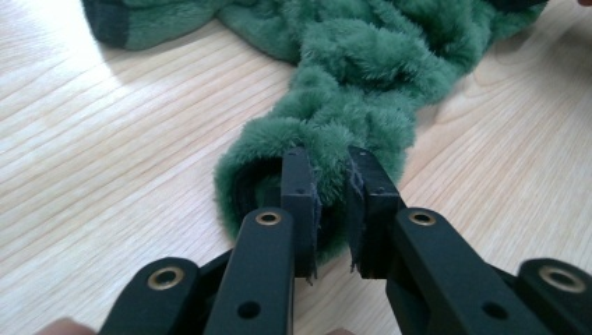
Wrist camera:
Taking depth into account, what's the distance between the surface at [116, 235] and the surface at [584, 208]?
About 19.2 centimeters
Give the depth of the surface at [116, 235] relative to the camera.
About 9.7 centimeters
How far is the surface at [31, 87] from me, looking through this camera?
About 11.8 centimeters
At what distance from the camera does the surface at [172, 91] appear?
About 12.9 centimeters
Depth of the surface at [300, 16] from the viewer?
About 14.2 centimeters
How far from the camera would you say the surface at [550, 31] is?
About 21.3 centimeters
